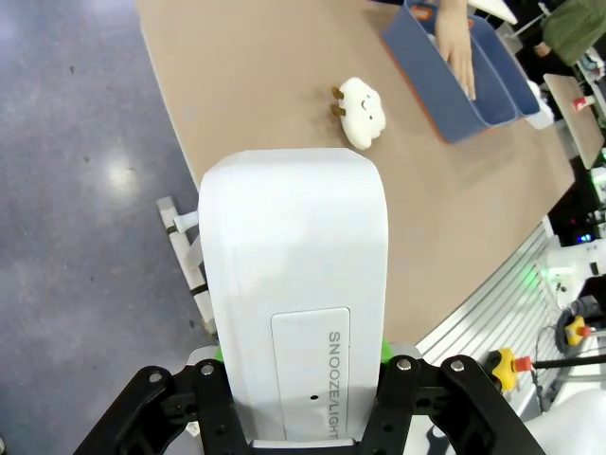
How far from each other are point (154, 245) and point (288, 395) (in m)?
1.18

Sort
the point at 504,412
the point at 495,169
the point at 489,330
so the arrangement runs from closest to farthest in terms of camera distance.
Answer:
the point at 504,412, the point at 495,169, the point at 489,330

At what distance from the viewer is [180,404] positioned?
0.344ft

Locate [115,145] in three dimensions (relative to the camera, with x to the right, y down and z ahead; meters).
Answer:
(-0.721, -0.337, 1.167)

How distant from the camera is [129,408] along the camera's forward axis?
0.290 feet

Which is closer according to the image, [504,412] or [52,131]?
[504,412]

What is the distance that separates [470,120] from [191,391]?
1.819ft

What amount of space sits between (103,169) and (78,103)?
1.084ft

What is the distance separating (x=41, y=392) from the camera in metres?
0.84

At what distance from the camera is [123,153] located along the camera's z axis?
1.18m

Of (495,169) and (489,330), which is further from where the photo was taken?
(489,330)

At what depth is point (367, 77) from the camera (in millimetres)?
523

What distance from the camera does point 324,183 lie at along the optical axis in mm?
92

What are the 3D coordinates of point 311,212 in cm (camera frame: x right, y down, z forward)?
(0.3, -0.5, 9.0)

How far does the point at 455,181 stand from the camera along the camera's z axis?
1.824 feet

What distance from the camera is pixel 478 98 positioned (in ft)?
2.08

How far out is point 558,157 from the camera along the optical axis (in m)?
0.88

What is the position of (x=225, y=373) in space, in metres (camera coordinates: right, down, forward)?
(-0.027, 0.050, 0.112)

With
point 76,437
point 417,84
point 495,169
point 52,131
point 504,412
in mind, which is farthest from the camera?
point 52,131

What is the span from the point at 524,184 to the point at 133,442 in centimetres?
85.7

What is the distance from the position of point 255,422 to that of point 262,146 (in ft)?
1.12

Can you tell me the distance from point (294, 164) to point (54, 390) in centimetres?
128.3

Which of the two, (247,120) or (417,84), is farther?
(417,84)
